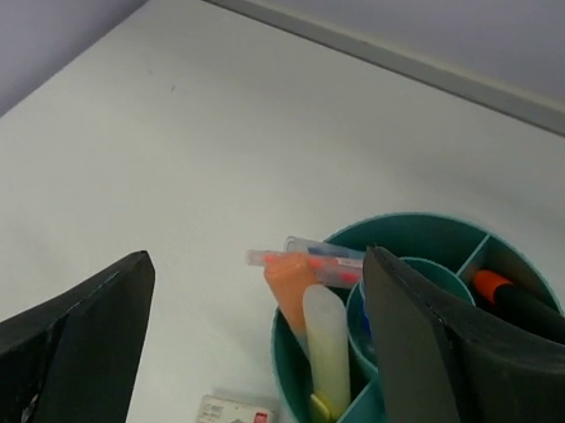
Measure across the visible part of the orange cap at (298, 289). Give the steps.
Physical size ≈ 2.3 cm
Edges: (277, 300), (317, 280)
Apparent size = √((317 − 277)² + (300 − 280)²) = 45 px
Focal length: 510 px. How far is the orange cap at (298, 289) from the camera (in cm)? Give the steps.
Depth = focal length × physical size ÷ apparent size = 510 × 2.3 ÷ 45 = 26.1 cm
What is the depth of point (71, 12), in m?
0.658
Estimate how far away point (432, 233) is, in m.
0.299
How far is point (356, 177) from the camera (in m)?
0.441
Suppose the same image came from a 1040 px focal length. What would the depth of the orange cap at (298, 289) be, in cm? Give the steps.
Depth = focal length × physical size ÷ apparent size = 1040 × 2.3 ÷ 45 = 53.2 cm
